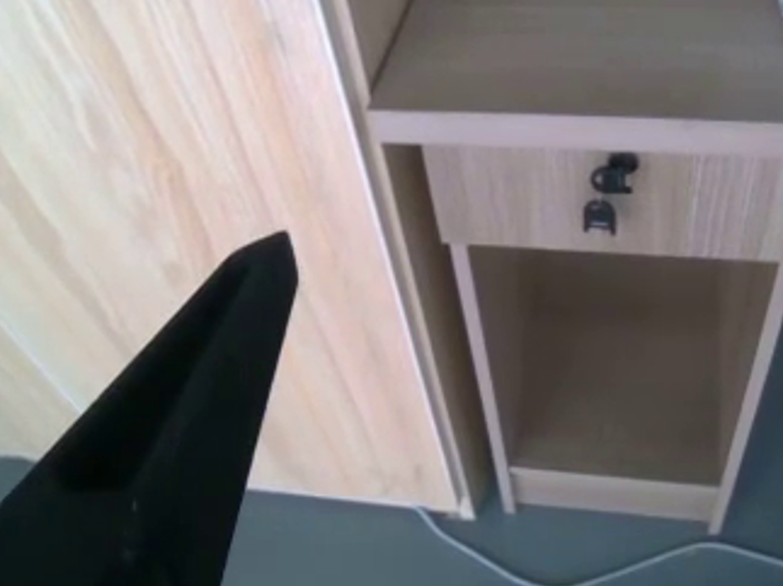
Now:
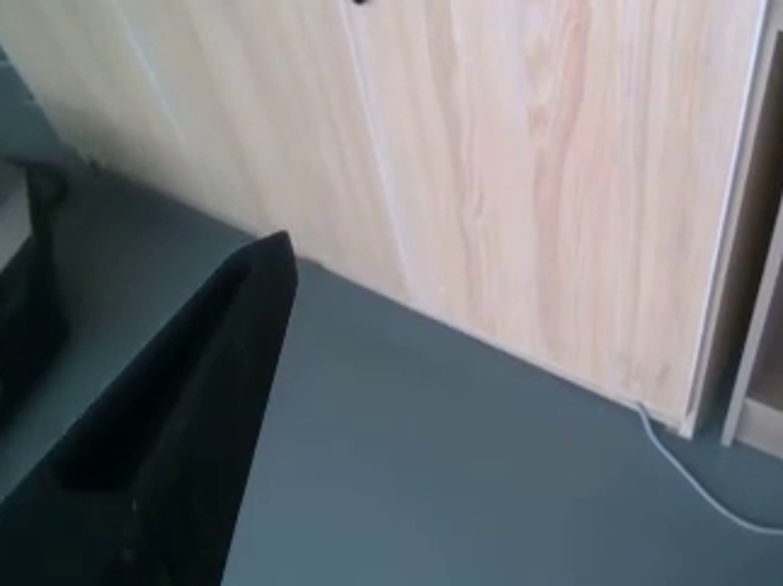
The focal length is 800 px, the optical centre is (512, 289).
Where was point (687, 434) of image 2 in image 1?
[469, 516]
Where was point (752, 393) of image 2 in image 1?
[514, 462]
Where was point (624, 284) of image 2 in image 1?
[340, 406]
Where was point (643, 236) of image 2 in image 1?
[337, 358]
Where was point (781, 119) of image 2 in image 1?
[429, 212]
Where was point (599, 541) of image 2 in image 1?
out of view
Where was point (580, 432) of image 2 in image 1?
[360, 552]
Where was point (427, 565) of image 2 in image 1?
out of view
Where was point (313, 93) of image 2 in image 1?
out of view
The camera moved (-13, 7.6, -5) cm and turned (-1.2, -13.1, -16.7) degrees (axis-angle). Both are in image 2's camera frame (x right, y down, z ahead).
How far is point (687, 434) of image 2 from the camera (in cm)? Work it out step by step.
In image 1: (469, 516)
Lens distortion: small
Corrected for the turn = (469, 516) rotated by (1.2, 13.1, 16.7) degrees = (589, 504)
Parallax in x = 589 − 687 = -98 px
Pixels from centre = 589 − 512 = 77 px
Depth = (focal length × move right − pixels from centre × move ahead) ÷ parallax = (800 × (-13) − 77 × (-5)) ÷ (-98) = (-10400 − (-385)) ÷ (-98) = -10015 ÷ (-98) = 102.2 cm
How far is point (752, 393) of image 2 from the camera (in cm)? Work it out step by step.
In image 1: (514, 462)
Lens distortion: small
Corrected for the turn = (514, 462) rotated by (1.2, 13.1, 16.7) degrees = (648, 468)
Parallax in x = 648 − 752 = -104 px
Pixels from centre = 648 − 512 = 136 px
Depth = (focal length × move right − pixels from centre × move ahead) ÷ parallax = (800 × (-13) − 136 × (-5)) ÷ (-104) = (-10400 − (-680)) ÷ (-104) = -9720 ÷ (-104) = 93.5 cm
